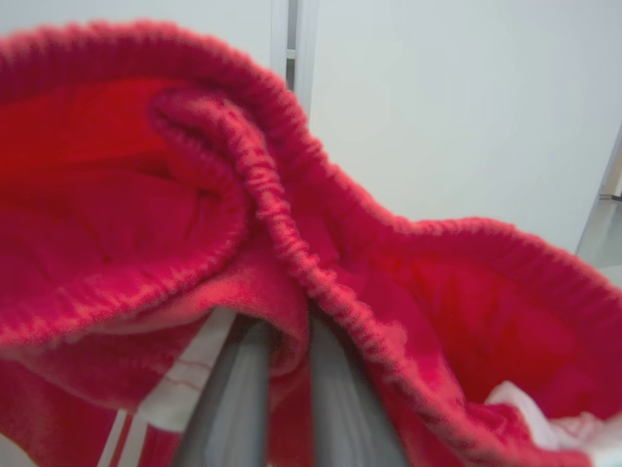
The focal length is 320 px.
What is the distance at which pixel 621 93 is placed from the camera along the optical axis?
915 millimetres

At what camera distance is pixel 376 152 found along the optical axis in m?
0.787

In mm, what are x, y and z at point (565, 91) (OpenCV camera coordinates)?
(642, -358, 875)

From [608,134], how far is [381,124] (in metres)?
0.711

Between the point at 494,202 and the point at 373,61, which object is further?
the point at 494,202

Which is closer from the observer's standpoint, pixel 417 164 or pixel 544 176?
pixel 417 164

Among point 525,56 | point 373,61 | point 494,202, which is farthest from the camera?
point 494,202

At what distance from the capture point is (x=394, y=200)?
0.843m

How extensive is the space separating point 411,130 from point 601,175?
2.199ft

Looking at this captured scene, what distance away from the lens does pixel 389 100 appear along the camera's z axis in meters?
0.753

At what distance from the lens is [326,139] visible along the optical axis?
2.418ft

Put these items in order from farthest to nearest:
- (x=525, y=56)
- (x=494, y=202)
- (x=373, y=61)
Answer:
(x=494, y=202) → (x=525, y=56) → (x=373, y=61)

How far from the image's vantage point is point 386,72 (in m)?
0.727

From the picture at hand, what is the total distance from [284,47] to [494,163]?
61.1 centimetres

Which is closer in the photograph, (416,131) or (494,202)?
(416,131)

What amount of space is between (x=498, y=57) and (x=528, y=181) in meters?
0.351

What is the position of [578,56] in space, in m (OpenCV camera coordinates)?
(0.655, -0.433, 0.845)

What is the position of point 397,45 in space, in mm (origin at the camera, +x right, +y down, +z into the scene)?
(179, -392, 713)

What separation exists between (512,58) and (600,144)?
43.6 centimetres

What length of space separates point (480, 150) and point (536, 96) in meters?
0.185

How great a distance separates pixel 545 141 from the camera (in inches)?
36.12

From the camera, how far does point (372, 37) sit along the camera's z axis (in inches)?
27.30

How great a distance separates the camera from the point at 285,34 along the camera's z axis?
2.094ft
